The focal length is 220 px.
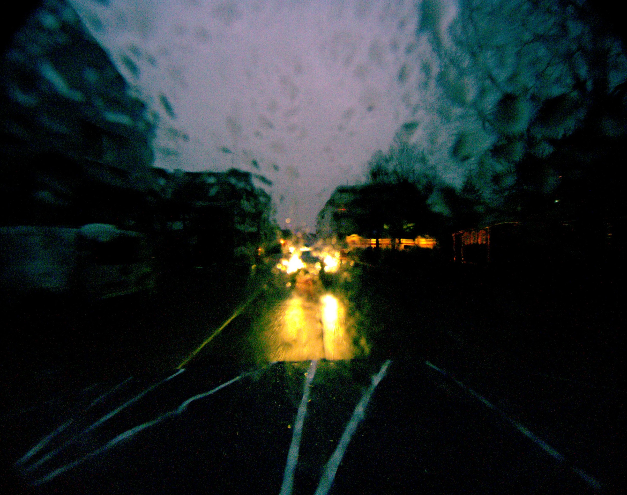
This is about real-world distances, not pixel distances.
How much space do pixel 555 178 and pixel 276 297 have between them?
26.6 feet

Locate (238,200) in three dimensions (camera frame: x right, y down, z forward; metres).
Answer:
(-6.77, -4.45, 19.63)

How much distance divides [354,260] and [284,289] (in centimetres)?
1307

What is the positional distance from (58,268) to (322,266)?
7.20 metres

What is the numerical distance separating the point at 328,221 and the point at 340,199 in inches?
268

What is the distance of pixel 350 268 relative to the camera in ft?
49.5

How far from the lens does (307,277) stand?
9.25 meters

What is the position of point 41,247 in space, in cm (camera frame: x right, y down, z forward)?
(-453, -4, 364)

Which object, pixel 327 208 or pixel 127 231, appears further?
pixel 327 208

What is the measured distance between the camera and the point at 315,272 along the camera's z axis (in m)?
9.26

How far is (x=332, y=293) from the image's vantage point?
7.65 m

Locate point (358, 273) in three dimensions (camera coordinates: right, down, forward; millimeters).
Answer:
(2449, 1318, 12354)

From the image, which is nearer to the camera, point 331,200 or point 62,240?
point 62,240

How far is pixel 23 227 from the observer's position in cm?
641

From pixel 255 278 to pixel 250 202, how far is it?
14918mm

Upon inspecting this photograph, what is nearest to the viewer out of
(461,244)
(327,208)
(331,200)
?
(461,244)

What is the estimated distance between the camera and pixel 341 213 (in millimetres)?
44331

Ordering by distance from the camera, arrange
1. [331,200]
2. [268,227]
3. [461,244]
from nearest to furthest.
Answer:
[461,244] < [268,227] < [331,200]

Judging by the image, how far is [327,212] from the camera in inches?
1985

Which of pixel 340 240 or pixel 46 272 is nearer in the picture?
pixel 46 272

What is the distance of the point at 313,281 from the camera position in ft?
31.3

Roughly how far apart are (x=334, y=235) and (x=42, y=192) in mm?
36060

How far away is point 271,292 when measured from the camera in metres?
8.09
